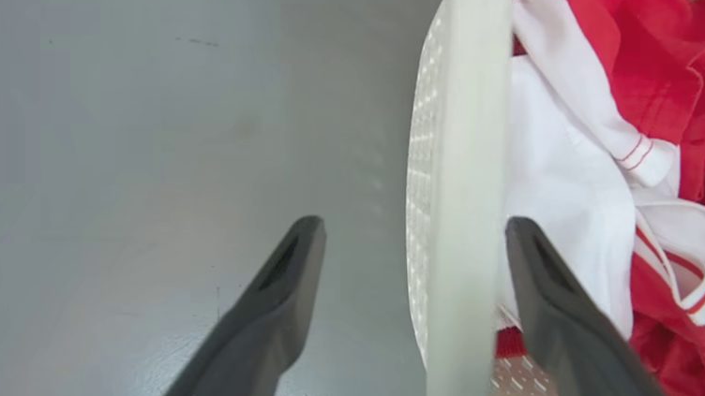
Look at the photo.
So how far away from us is the white cloth at (561,195) in this picture? No need to be exact. Reply in plain English.
=> The camera is 14 centimeters from the white cloth at (561,195).
What depth does the camera see pixel (552,19) at? No need to be exact. Reply in plain English.
=> That's 14 centimeters.
Pixel (369,63) vs pixel (608,353): is the first one nearer the camera? Return a boolean.
=> false
I need to know which of pixel (645,304) and pixel (141,315) is farther from the camera. Reply in plain English.
=> Pixel (141,315) is deeper.
what is distance of pixel (331,105) to the camera
No need to be exact. Reply in plain English.
=> Looks like 23 centimeters.
